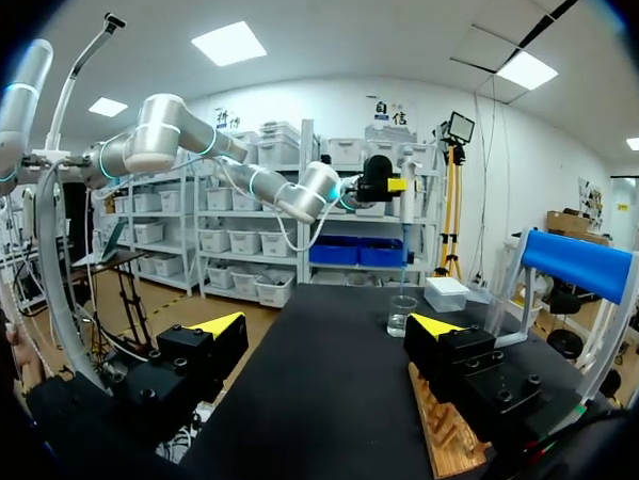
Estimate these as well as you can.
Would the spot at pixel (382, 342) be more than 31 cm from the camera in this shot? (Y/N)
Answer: Y
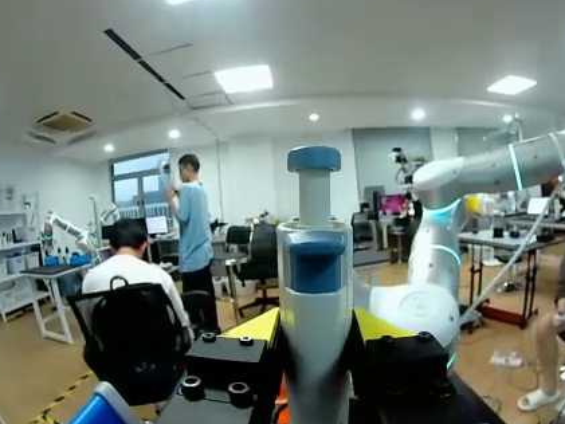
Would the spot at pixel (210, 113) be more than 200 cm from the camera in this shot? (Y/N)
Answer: Y
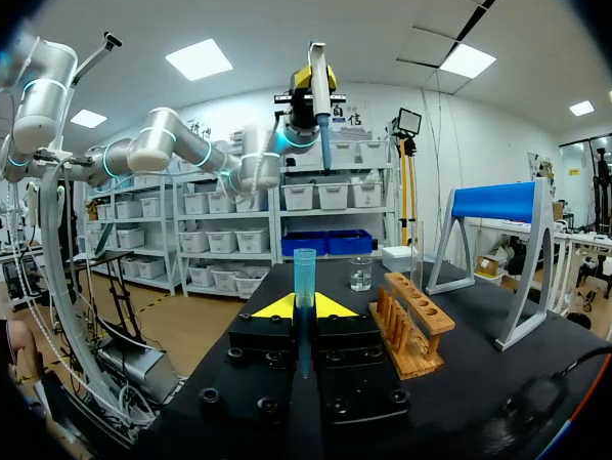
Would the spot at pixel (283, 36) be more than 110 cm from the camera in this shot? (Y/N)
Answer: Y
